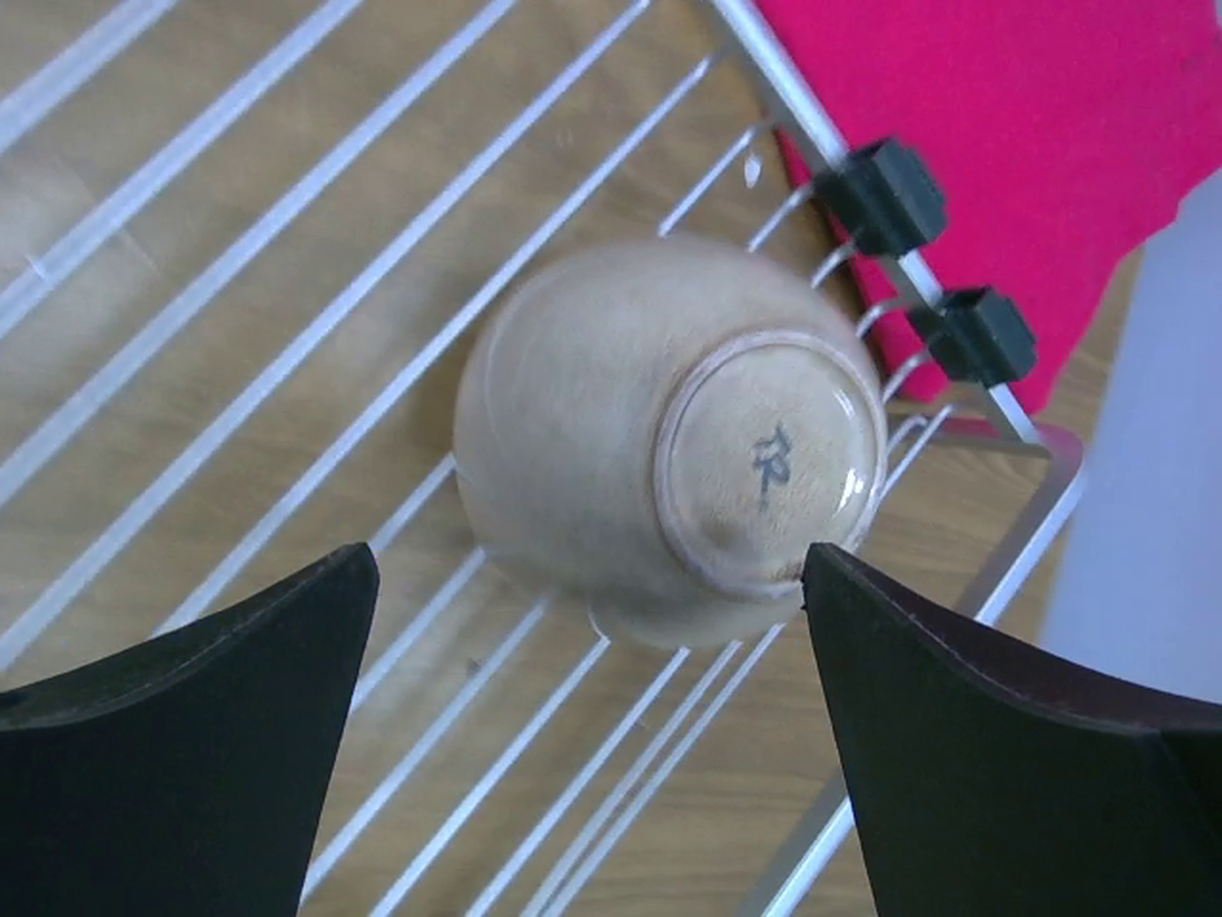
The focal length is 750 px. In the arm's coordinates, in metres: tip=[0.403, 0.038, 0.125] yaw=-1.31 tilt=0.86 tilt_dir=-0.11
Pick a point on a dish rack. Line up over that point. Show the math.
Dish rack: at (986, 419)
Where the gripper would land: (546, 539)
Offset right in the picture: about 0.162 m
Offset up in the picture: about 0.024 m
Picture right, in the arm's axes = (cos(yaw), sin(yaw)) = (cos(-1.31), sin(-1.31)) = (0.258, -0.966)
Picture up, in the arm's axes = (-sin(yaw), cos(yaw)) = (0.966, 0.258)
Move = offset right * picture right + offset up * picture up = 0.162 * (0.258, -0.966) + 0.024 * (0.966, 0.258) = (0.065, -0.150) m
New position = tip + move = (0.403, 0.038) + (0.065, -0.150) = (0.468, -0.112) m
Length of the move = sqrt(0.065^2 + (-0.150)^2) = 0.163 m
Lined up before the move (within 0.02 m)? 0.163 >= 0.02, so no
